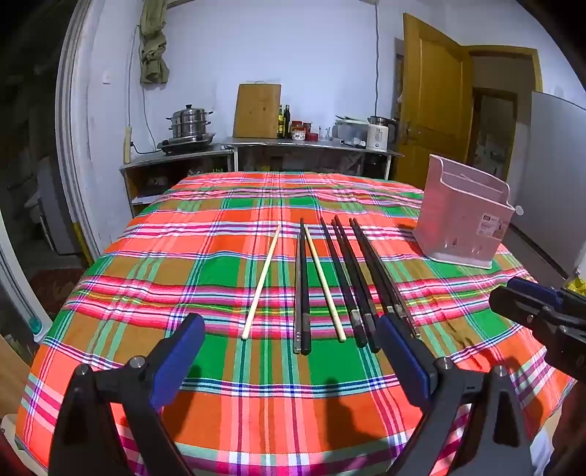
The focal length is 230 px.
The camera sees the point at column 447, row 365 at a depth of 0.2 feet.
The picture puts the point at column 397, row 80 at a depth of 4.4 feet.
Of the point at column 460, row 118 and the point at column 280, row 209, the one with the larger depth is the point at column 460, row 118.
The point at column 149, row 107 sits 4.0 feet from the camera.
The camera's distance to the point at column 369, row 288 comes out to 0.8 feet.
